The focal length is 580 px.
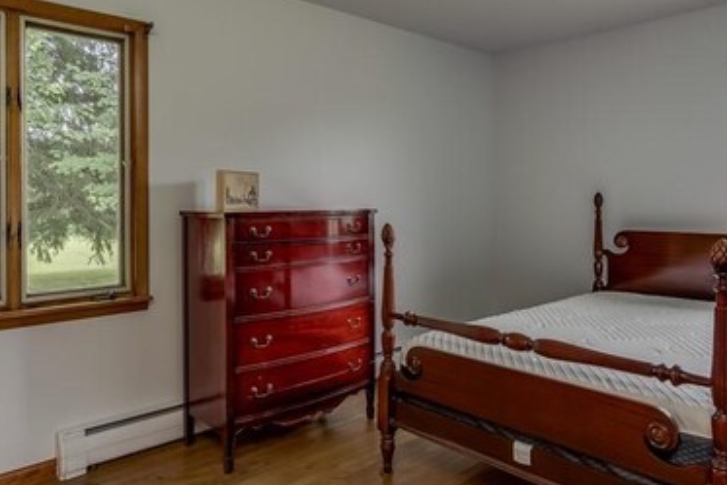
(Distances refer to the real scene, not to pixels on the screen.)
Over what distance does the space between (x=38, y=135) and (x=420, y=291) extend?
2661mm

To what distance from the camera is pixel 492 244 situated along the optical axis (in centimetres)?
493

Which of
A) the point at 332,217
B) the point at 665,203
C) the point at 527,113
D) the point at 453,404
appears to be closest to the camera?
the point at 453,404

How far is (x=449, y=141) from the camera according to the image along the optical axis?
4555 millimetres

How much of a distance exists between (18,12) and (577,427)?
114 inches

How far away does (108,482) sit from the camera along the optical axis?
281 cm

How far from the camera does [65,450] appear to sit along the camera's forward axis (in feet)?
9.27

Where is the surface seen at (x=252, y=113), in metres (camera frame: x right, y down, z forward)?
(-0.63, -0.75, 3.38)

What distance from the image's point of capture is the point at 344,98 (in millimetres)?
3837

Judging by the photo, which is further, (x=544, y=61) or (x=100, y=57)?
(x=544, y=61)

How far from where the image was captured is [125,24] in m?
2.89

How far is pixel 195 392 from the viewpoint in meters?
3.13

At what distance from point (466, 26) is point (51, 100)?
105 inches

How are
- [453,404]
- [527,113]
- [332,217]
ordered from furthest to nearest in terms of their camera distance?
[527,113]
[332,217]
[453,404]

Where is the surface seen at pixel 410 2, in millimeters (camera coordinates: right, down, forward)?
(302, -1514, 3562)

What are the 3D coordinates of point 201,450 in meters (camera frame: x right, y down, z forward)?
(-0.81, 1.05, 3.11)

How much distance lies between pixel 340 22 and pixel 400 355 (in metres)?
2.23

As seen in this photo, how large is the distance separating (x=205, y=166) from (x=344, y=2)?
137cm

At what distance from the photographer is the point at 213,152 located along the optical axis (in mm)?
3242

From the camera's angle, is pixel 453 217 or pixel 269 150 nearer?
pixel 269 150

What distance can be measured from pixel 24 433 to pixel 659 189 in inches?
152

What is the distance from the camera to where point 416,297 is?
4.37 m

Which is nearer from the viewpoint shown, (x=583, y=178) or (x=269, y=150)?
(x=269, y=150)
